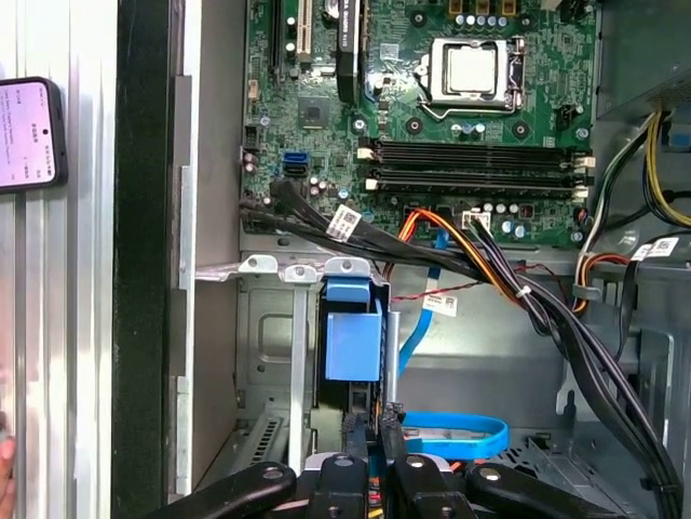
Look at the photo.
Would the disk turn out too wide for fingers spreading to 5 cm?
No.
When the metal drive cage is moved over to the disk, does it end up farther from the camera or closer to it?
closer
